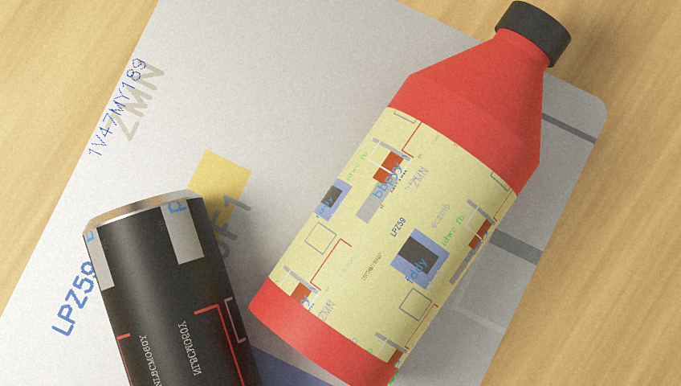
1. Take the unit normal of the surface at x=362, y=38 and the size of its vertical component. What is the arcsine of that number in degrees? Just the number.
90
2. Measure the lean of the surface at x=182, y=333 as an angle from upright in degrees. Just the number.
77
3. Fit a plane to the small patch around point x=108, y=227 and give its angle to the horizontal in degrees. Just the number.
23
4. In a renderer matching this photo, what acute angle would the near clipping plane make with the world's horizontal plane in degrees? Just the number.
3
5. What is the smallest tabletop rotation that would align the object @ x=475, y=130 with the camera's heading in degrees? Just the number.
39
